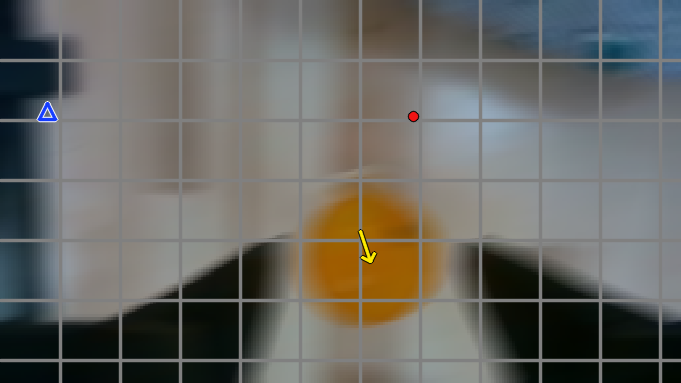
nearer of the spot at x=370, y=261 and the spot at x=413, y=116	spot at x=370, y=261
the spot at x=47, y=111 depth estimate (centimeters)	16.5
